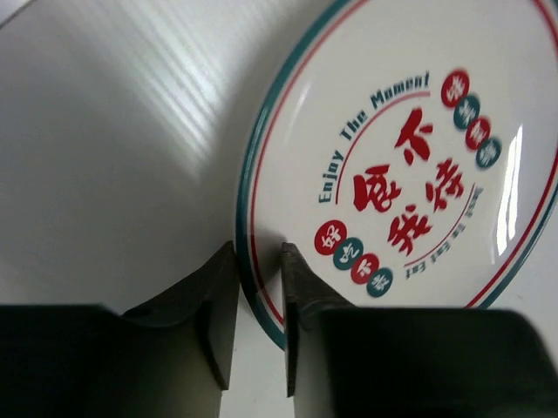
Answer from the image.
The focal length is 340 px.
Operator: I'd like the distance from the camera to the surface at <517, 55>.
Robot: Maybe 16.0 centimetres.
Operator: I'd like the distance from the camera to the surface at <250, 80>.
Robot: Maybe 12.8 centimetres.
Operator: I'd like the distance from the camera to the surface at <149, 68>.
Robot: Maybe 11.4 centimetres.
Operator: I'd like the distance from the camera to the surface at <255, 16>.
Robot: Maybe 12.2 centimetres.
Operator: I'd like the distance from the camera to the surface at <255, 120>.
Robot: Maybe 12.7 centimetres.
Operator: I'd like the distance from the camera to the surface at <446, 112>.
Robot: Maybe 15.8 centimetres.
